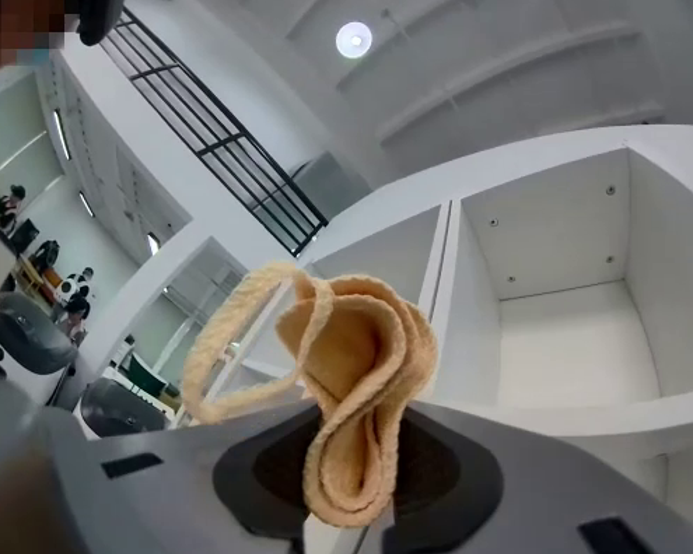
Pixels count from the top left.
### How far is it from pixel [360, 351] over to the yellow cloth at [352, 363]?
It comes to 0.7 centimeters.

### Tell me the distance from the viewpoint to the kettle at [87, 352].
I don't see a kettle.

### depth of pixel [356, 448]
Looks like 8.6 centimeters.

